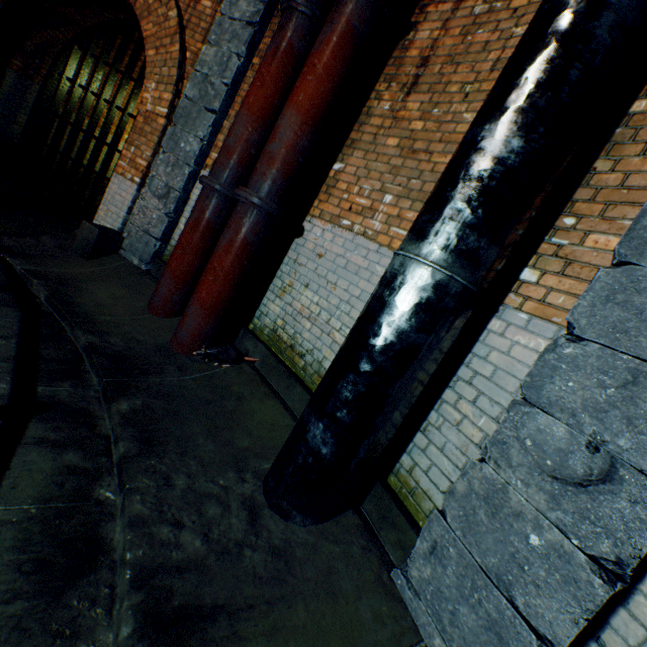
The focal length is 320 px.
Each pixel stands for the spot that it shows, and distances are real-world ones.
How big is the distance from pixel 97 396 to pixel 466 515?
9.04 feet

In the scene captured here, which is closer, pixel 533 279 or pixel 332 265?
pixel 533 279

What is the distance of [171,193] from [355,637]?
200 inches

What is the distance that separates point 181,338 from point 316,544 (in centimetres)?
244

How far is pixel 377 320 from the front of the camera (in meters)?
1.96

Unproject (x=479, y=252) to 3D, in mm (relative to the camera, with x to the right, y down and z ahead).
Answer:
(865, -395, 1791)

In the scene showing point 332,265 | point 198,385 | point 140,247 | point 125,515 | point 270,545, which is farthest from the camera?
point 140,247

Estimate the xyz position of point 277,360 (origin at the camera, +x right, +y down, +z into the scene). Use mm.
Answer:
(-488, 391, 3430)

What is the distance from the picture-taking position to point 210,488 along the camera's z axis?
7.09ft

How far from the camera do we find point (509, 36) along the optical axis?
2678 mm

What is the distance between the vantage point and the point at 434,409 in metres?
2.21

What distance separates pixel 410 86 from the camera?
10.6 ft

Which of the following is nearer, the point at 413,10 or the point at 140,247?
the point at 413,10

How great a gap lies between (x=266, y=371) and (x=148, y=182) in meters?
3.46

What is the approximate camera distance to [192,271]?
394 centimetres

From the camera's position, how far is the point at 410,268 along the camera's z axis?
1.89 meters

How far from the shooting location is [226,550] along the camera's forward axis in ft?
5.98

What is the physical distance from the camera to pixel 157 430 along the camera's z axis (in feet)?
7.99

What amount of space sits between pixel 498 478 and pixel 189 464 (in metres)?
1.94

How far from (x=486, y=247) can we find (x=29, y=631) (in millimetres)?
2676

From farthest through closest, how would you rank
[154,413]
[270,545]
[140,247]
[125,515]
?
[140,247] → [154,413] → [270,545] → [125,515]

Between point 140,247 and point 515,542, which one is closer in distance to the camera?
point 515,542

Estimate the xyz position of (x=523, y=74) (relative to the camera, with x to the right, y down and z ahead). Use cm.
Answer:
(107, -134, 174)
